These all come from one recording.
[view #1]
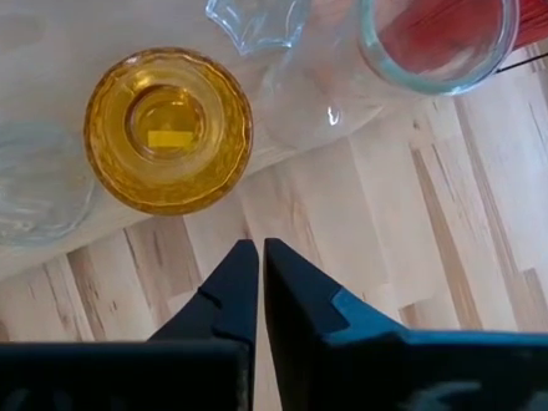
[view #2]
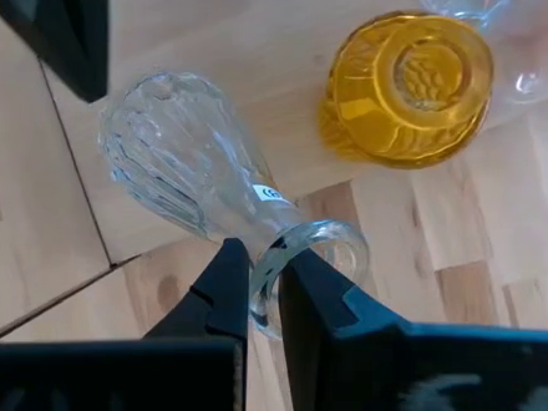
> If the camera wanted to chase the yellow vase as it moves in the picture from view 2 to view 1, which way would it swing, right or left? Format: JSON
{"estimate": "left"}
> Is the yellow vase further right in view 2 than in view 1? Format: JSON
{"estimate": "yes"}
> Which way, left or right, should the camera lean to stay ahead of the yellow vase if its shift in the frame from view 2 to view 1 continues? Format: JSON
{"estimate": "left"}
